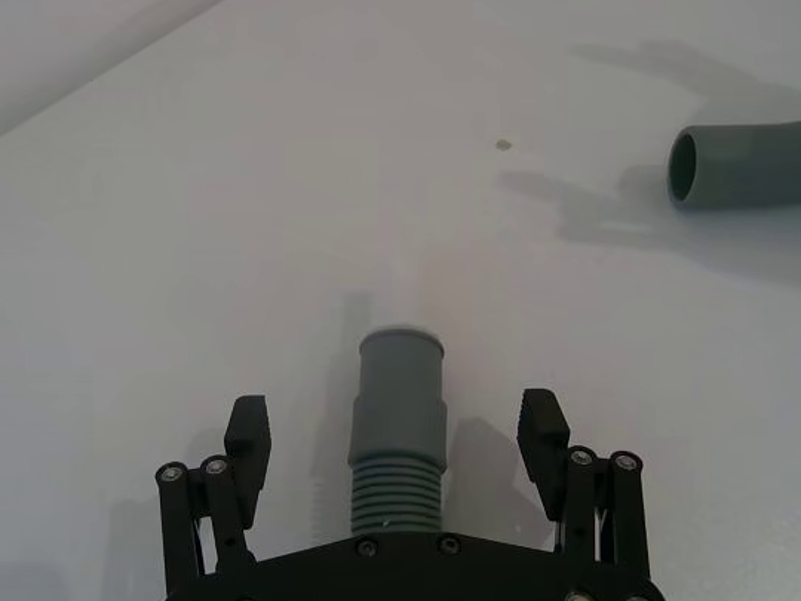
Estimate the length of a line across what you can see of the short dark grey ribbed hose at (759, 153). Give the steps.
True size ≈ 2.8 cm
Endpoints: (758, 125), (762, 205)
Size in pixels = √((762 - 758)² + (205 - 125)²) = 80 px
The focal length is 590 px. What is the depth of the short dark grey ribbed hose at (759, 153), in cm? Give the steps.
Distance = focal length × true size / size in pixels = 590 × 2.8 / 80 = 20.6 cm
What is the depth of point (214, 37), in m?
0.263
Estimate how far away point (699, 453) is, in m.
0.165
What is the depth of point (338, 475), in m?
0.164
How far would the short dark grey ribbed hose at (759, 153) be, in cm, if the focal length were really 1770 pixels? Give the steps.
Distance = focal length × true size / size in pixels = 1770 × 2.8 / 80 = 62.0 cm
